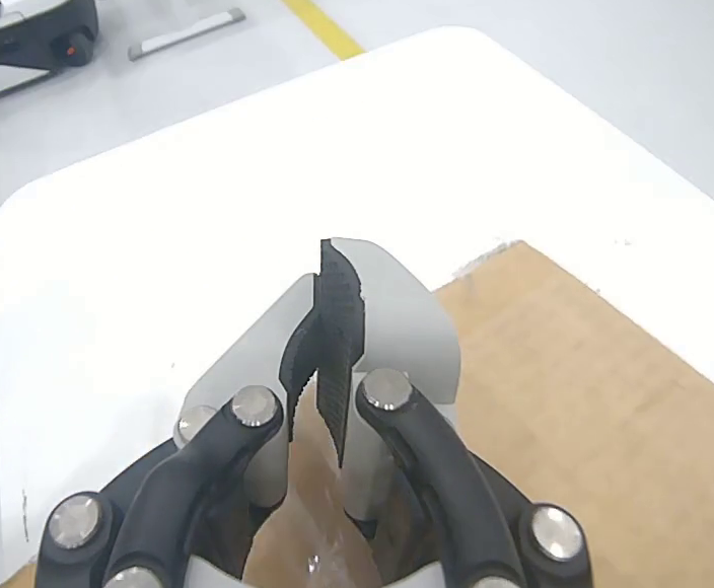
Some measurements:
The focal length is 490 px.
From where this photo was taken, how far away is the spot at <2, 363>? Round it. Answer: I'd say 15 inches.
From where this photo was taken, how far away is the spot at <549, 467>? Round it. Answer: I'd say 6 inches.
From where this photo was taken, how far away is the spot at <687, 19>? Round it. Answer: I'd say 63 inches.
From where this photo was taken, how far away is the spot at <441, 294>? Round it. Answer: I'd say 7 inches.
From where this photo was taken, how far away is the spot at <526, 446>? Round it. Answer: I'd say 6 inches.
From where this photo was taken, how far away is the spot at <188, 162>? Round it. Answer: I'd say 19 inches.
